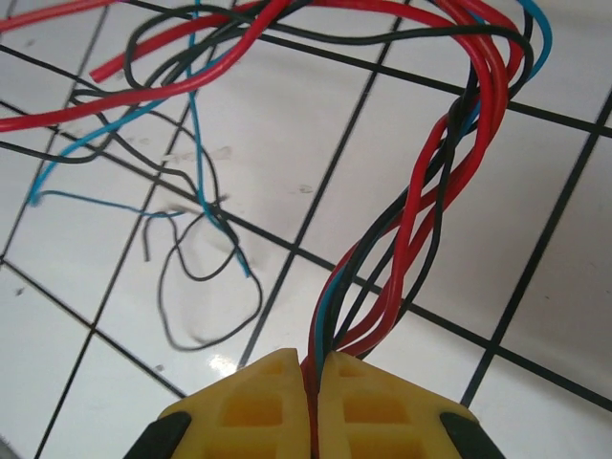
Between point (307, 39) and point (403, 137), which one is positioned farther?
point (307, 39)

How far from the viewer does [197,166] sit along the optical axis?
218 millimetres

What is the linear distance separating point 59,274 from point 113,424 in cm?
10.1

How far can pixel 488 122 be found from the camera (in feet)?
0.308

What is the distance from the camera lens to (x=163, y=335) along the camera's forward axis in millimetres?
214

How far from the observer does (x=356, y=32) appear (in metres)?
0.194

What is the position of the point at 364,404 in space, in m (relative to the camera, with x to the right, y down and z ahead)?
(0.011, 0.032, 0.070)

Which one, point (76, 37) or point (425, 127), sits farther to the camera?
point (76, 37)

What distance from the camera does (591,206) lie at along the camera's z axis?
15.2cm

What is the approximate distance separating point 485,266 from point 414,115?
0.077 meters

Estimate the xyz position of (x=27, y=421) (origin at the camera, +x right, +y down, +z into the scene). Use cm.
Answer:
(-18.0, 12.1, 24.1)

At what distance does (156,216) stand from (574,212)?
211 millimetres

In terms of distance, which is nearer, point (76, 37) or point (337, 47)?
point (337, 47)

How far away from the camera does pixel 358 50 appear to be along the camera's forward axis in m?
0.192

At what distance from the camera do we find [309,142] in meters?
0.196

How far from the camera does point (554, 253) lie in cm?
15.4

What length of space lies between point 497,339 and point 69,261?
0.252m
